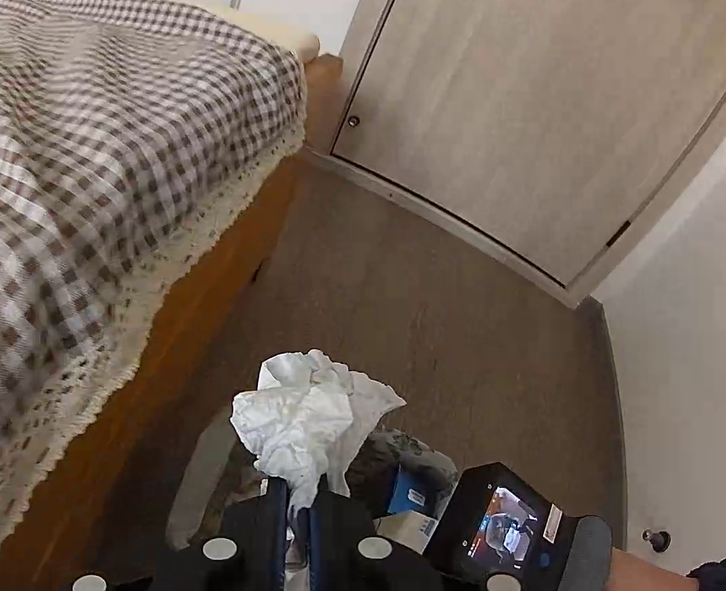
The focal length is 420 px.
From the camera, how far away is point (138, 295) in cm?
20.3

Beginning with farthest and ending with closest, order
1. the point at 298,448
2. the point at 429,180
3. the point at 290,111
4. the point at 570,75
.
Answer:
the point at 429,180, the point at 570,75, the point at 290,111, the point at 298,448

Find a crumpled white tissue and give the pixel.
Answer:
[306,417]

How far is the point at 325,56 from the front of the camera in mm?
514

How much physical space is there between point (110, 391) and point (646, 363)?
113.5 centimetres

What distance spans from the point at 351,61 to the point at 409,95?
0.161m

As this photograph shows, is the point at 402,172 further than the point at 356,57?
Yes

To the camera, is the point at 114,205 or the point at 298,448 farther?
the point at 114,205

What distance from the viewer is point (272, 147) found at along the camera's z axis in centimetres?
35.8

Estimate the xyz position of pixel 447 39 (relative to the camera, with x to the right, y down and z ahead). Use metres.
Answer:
(0.215, -0.593, 0.832)

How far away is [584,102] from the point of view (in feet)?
2.720

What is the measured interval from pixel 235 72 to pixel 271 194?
8.97 inches

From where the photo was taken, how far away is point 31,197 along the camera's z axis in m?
0.138

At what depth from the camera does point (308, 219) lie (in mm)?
942

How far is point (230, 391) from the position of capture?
0.597 m

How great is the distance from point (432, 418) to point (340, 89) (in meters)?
0.796

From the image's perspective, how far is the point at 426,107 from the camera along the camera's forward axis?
96.0cm

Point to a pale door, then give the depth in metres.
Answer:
[538, 75], 0.826 metres

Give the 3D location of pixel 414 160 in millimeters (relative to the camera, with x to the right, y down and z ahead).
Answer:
(142, -354, 1065)
